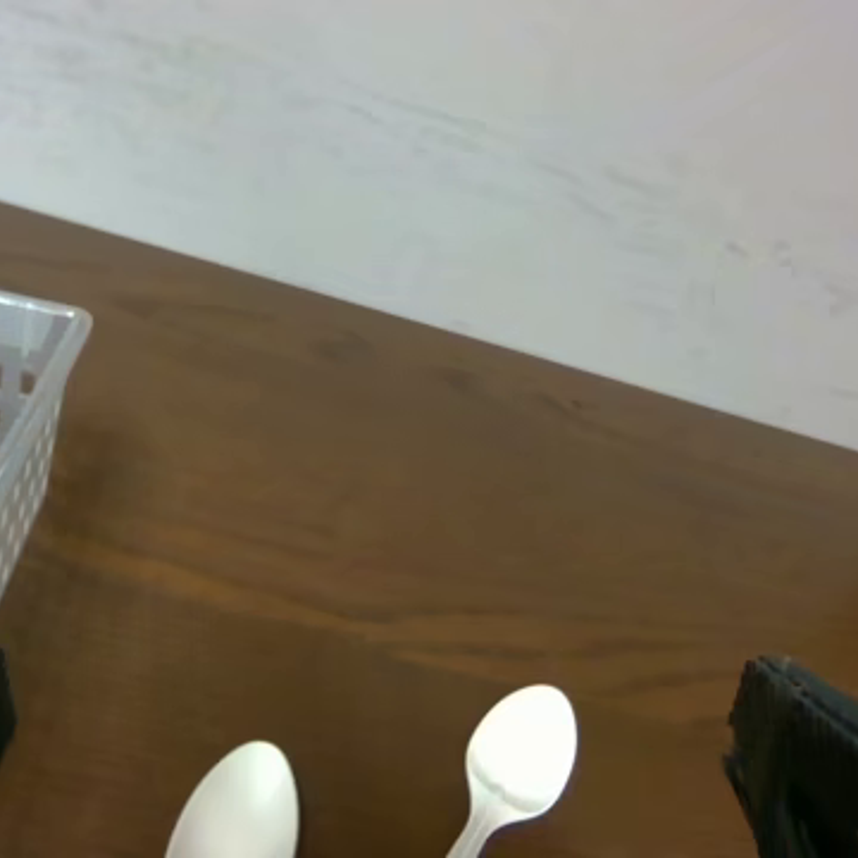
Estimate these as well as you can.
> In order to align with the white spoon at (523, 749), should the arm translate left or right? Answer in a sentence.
Horizontally, the white spoon at (523, 749) is offset from the gripper to the right.
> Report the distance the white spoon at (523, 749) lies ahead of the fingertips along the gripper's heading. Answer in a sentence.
Depth-wise, along the approach, the white spoon at (523, 749) lies in front of the fingers by 0.146 metres.
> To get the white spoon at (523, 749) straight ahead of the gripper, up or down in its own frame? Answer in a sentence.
In the end effector's frame, pointing straight at the white spoon at (523, 749) requires the gripper to move down.
